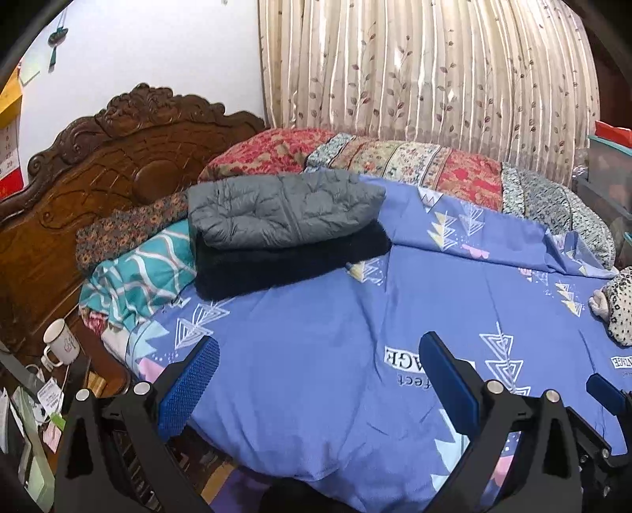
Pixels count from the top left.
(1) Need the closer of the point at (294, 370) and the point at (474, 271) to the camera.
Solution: The point at (294, 370)
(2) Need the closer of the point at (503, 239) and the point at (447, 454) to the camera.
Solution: The point at (447, 454)
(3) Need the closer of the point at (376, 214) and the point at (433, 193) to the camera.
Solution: The point at (376, 214)
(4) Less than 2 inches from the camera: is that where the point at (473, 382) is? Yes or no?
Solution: No
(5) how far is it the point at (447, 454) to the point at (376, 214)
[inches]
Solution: 20 inches
